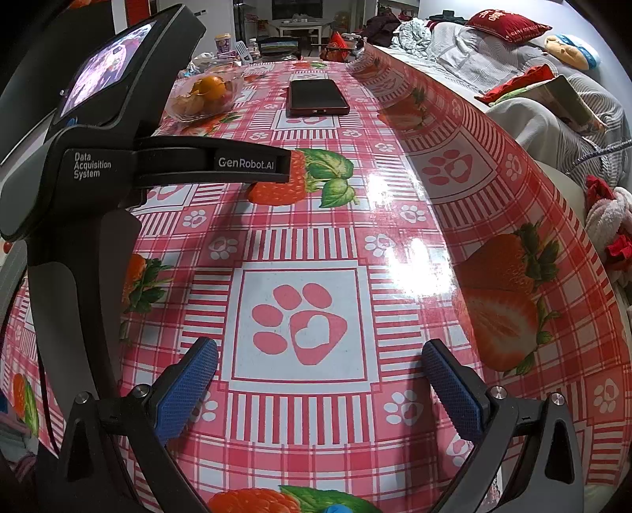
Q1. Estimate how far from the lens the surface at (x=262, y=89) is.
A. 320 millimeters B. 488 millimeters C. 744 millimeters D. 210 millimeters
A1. A

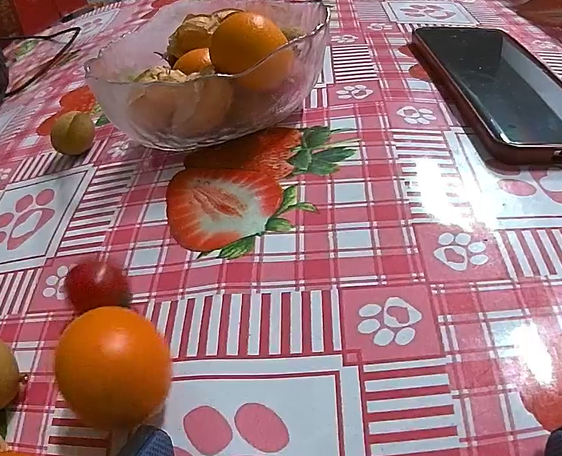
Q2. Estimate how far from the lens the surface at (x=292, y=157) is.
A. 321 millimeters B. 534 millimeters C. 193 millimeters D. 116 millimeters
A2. C

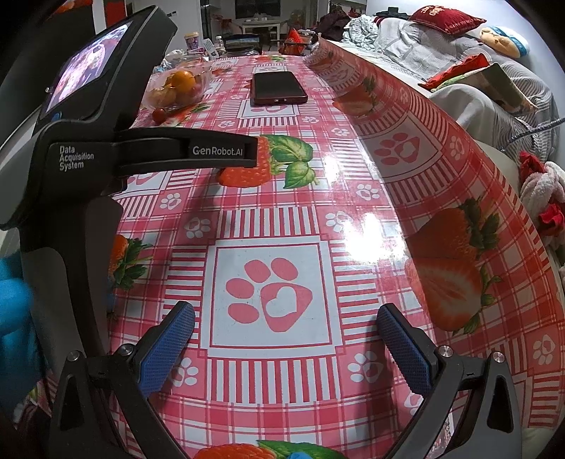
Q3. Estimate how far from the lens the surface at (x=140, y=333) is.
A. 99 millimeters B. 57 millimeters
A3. A

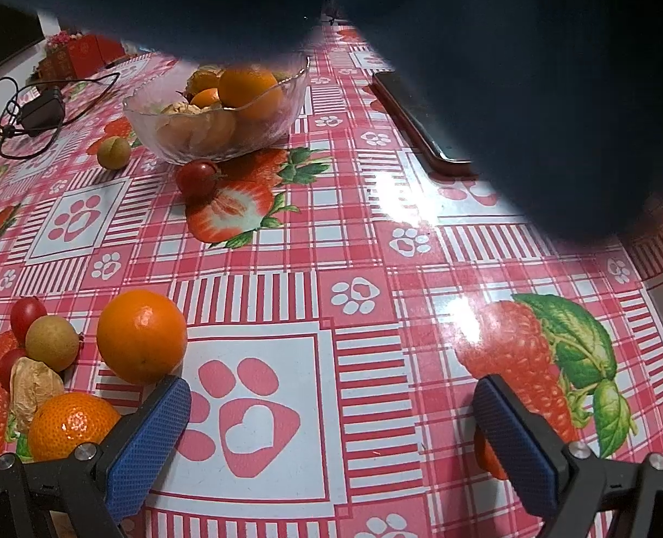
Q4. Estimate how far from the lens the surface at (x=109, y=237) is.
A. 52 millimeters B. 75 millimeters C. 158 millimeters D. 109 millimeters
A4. C

